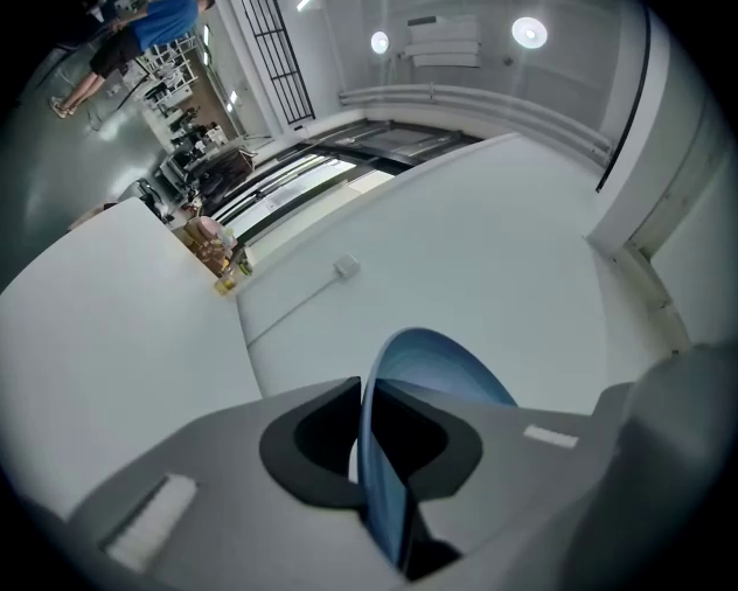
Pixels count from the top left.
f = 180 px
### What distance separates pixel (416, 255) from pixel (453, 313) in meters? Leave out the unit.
0.293

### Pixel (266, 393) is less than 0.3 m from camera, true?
No.

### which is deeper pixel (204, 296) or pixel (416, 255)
pixel (416, 255)

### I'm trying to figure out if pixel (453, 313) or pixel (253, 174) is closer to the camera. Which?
pixel (453, 313)

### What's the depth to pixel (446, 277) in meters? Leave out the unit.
0.658

